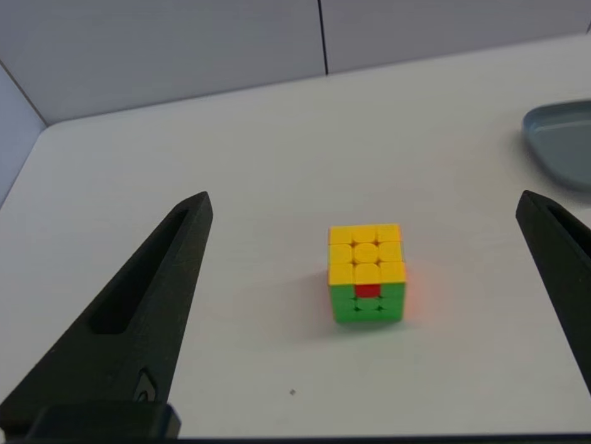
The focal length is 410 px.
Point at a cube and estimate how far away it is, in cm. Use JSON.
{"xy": [365, 246], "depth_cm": 30.8}
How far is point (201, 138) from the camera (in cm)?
51.6
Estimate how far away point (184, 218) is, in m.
0.106
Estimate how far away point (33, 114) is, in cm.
54.7
